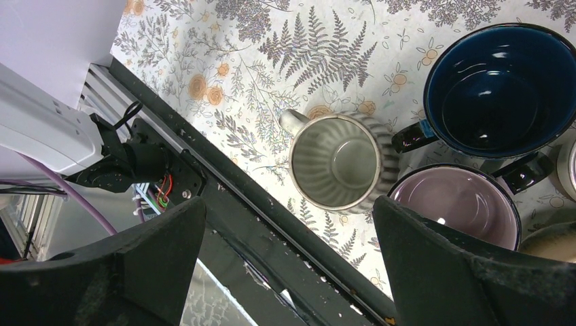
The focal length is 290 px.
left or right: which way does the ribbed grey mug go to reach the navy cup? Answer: Right.
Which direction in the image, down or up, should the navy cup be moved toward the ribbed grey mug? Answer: Down.
